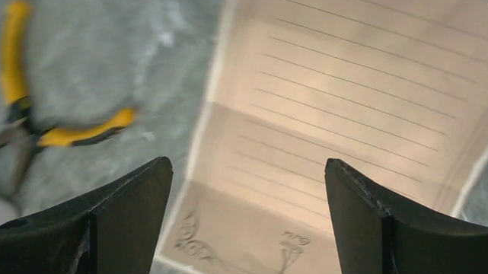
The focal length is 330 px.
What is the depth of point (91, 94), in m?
0.249
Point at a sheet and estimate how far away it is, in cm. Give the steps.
Position in the image: (390, 40)
Edge pixels: (208, 87), (485, 161)
Size in pixels = √((485 − 208)² + (161 − 87)²) = 287 px
Actual size ≈ 18.9 cm
Distance = focal length × actual size ÷ size in pixels = 330 × 18.9 ÷ 287 = 21.7 cm
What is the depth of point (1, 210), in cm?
28.2
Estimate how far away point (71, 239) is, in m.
0.071
